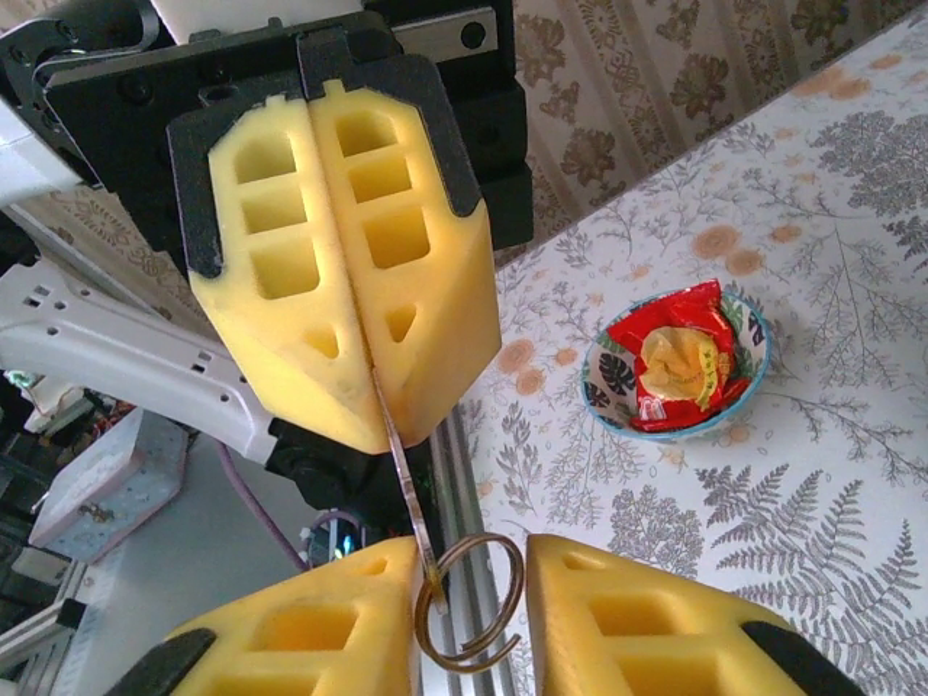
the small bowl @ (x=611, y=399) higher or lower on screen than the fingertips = higher
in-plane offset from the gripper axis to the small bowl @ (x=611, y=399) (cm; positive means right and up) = [+10, -13]
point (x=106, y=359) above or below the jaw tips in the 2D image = above
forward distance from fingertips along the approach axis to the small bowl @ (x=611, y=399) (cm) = 28
